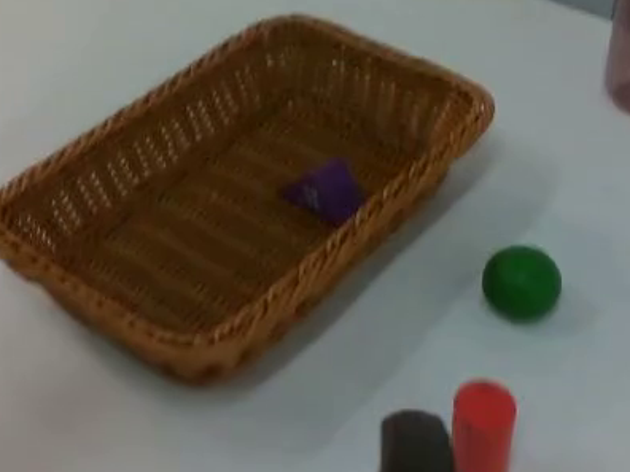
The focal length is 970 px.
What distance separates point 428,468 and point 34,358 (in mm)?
489

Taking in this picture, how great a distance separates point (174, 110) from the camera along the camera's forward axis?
654 millimetres

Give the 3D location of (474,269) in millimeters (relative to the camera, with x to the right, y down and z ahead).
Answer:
(98, 21, 598)

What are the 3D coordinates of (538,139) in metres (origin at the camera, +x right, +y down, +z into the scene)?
(0.159, -0.069, 0.693)

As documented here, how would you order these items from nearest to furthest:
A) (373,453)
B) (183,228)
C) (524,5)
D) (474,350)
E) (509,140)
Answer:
(373,453) → (474,350) → (183,228) → (509,140) → (524,5)

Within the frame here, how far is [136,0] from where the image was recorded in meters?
0.849

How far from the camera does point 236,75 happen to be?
0.691 m

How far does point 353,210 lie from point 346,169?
0.028 m

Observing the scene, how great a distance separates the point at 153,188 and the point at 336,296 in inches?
6.02

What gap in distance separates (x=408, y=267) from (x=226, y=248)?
0.114 meters

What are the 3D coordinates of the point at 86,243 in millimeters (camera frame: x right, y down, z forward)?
(-145, 5, 614)

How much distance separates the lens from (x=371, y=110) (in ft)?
2.249

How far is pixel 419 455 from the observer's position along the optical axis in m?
0.104

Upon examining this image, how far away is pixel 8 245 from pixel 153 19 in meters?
0.347

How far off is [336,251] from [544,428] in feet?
0.469

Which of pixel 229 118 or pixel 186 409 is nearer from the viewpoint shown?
pixel 186 409

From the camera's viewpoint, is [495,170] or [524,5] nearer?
[495,170]

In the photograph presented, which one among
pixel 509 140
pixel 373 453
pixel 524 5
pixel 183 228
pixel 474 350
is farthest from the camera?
pixel 524 5

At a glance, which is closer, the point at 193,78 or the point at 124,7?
the point at 193,78

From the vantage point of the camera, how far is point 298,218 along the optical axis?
2.060ft

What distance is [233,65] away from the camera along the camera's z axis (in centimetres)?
68.6

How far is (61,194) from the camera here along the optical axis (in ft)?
1.969

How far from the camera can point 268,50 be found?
707 mm
